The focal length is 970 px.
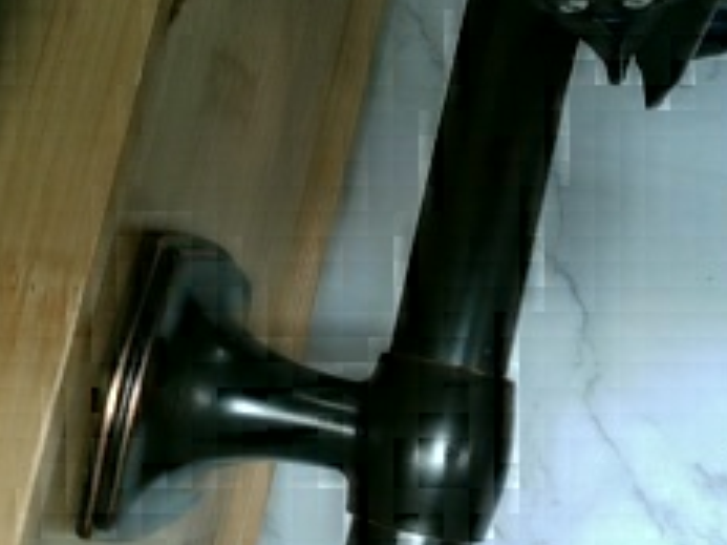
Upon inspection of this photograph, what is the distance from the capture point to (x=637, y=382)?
0.254 metres

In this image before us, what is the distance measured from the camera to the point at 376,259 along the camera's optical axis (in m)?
0.269

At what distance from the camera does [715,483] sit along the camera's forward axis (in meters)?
0.247

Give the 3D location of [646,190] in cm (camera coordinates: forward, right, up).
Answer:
(26.0, 7.7, 2.2)

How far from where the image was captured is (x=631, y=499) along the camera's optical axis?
0.250m

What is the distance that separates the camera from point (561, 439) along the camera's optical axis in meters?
0.255

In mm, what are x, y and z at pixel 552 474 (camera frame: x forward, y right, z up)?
(254, 50, -53)

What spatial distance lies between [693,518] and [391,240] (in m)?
0.108

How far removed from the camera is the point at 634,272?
0.847ft

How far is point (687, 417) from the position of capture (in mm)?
251

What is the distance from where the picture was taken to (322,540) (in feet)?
0.847

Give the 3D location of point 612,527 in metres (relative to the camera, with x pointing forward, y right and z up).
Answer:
(0.250, 0.065, -0.066)

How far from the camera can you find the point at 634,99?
26.4cm
